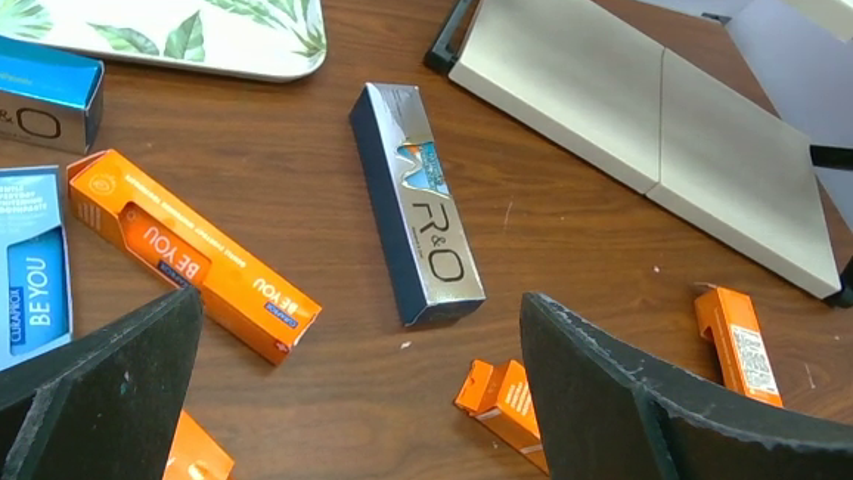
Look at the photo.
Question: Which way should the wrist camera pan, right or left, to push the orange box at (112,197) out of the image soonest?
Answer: right

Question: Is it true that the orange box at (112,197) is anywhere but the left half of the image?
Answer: no

